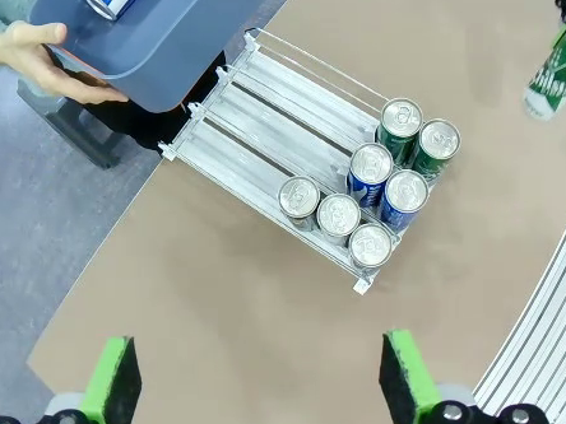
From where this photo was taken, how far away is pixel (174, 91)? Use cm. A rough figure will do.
48
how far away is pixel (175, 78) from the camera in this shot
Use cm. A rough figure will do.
46
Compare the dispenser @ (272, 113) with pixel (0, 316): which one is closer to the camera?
dispenser @ (272, 113)
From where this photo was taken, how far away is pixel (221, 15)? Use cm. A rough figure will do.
46
